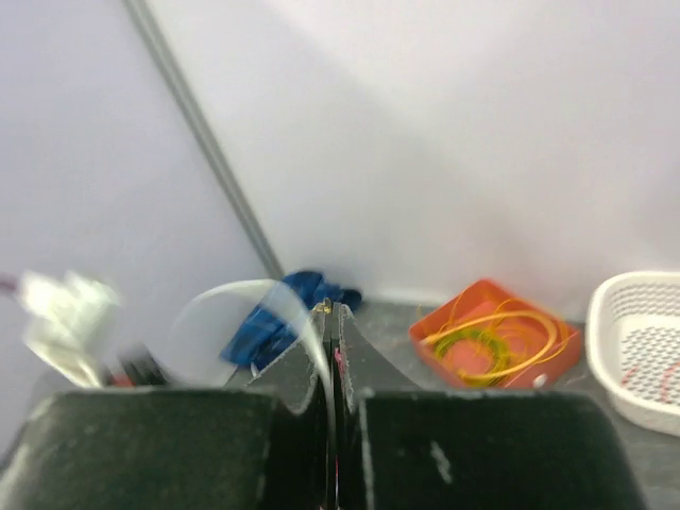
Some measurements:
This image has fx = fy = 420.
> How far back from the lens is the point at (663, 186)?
0.539 m
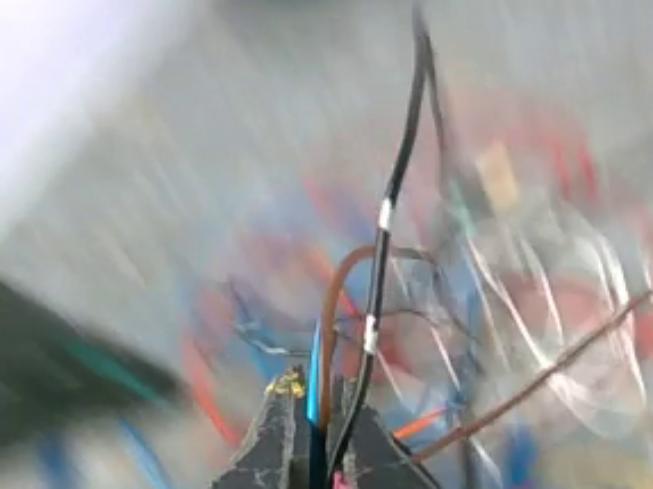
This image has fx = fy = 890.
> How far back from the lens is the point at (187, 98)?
0.693 m
